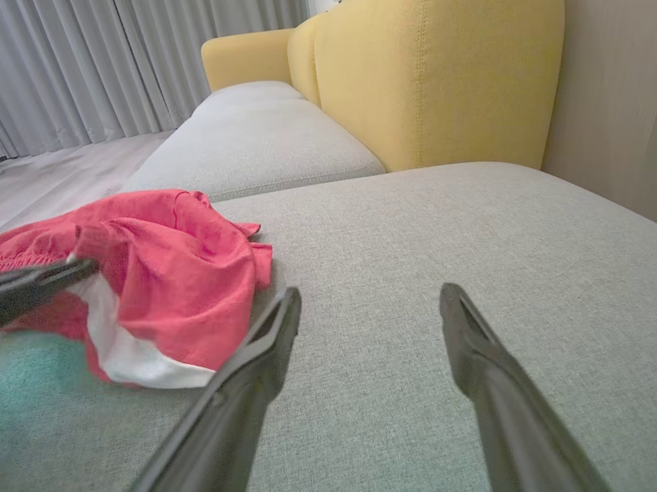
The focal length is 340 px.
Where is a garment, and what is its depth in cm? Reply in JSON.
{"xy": [156, 313], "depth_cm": 22.2}
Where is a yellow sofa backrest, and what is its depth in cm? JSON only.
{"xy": [424, 65], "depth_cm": 57.5}
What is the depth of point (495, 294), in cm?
26.2
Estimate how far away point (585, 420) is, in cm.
18.8
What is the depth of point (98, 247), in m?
0.223
